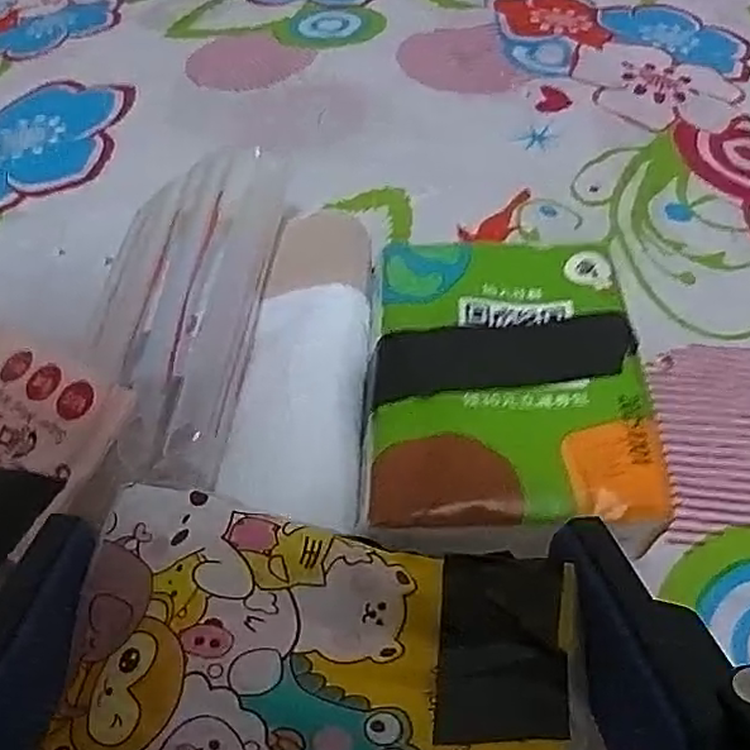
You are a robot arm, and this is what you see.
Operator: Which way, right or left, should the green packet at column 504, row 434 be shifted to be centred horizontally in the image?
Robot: Left
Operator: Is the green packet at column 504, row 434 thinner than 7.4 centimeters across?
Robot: Yes
